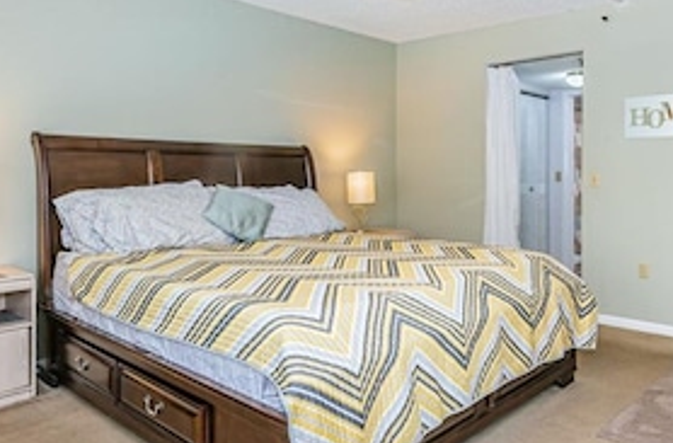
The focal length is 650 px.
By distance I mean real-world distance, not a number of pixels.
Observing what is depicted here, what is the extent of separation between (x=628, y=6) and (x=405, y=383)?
12.4 feet

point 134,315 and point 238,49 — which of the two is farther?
point 238,49

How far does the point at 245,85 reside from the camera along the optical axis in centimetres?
492

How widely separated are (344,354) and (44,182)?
255 centimetres

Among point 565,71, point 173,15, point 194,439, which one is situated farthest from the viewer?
point 565,71

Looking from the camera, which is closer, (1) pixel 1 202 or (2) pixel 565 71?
(1) pixel 1 202

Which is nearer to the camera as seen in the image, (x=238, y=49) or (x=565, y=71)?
(x=238, y=49)

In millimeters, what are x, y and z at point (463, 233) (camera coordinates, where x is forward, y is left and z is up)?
(5740, -1167, -129)

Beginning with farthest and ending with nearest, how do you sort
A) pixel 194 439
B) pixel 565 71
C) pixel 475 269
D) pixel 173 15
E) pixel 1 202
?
pixel 565 71
pixel 173 15
pixel 1 202
pixel 475 269
pixel 194 439

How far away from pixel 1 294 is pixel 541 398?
2.84 m

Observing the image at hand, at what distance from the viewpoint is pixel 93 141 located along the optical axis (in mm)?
4060

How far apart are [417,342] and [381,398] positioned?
28 centimetres

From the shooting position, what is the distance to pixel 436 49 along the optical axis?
5869 millimetres

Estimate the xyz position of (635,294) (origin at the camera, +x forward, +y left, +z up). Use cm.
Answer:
(471, -229, -56)

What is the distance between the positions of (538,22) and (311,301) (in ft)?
12.7

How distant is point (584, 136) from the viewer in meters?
4.97

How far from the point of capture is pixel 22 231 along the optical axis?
3870 millimetres

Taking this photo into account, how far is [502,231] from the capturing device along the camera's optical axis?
17.9ft

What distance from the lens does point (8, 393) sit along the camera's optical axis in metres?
3.42

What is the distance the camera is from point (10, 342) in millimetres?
3423

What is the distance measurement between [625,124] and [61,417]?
416 centimetres

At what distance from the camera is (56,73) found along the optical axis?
3993 millimetres

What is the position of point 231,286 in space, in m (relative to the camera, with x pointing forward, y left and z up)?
(2.49, 0.39, -0.26)
